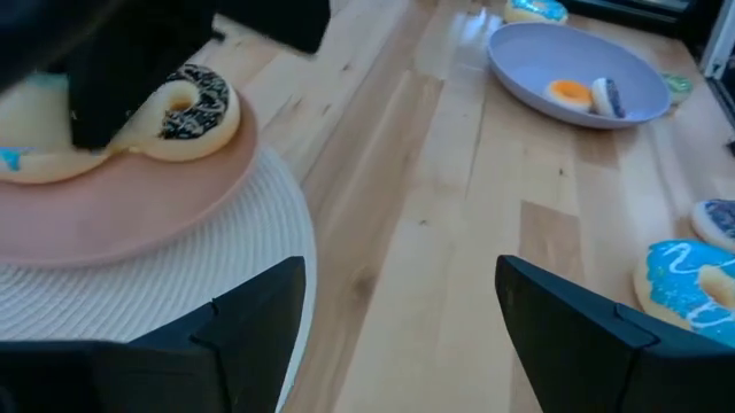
(1) Would a gripper entering from the left border of the photo reach the pink plate at pixel (137, 212) sooner than one entering from the right border?
Solution: Yes.
(2) To hold on to the part of the pink plate at pixel (137, 212) with a single half-width crop, which side should I cut away, right or left?
Solution: Right.
